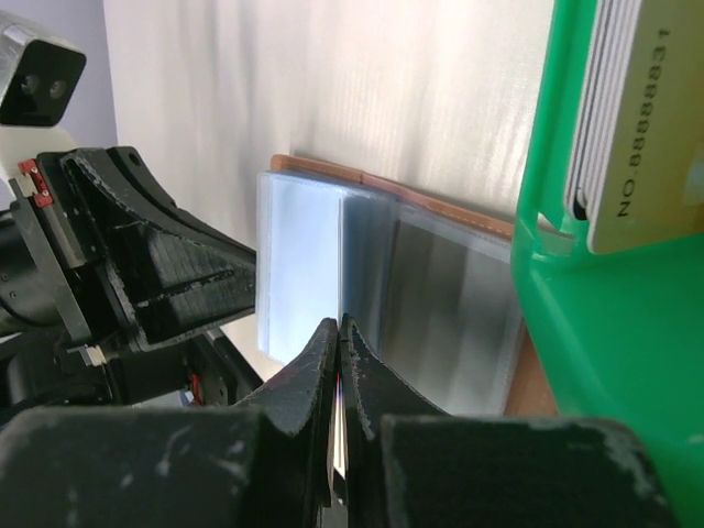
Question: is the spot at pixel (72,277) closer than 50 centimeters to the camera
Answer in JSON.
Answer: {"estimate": true}

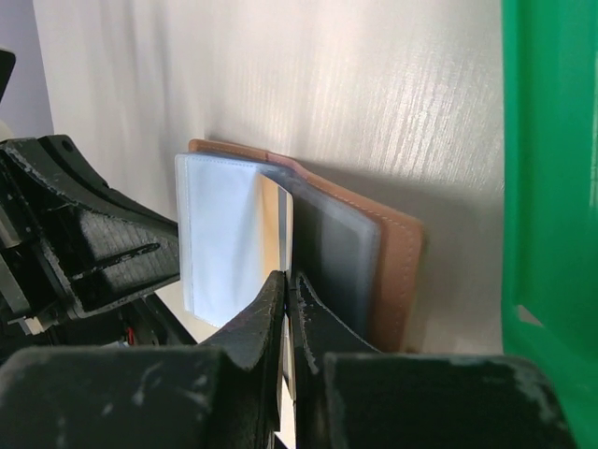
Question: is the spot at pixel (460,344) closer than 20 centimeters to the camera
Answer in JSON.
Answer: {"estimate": true}

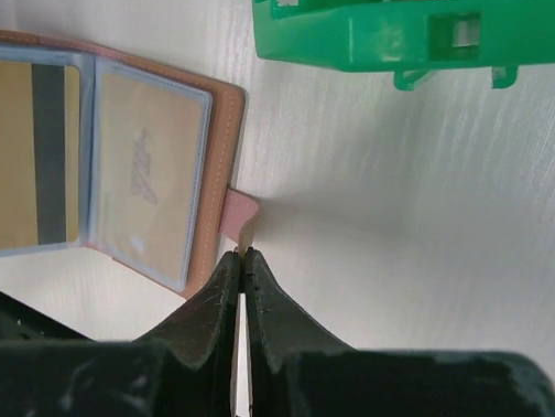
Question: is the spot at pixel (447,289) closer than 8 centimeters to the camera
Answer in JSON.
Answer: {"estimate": false}

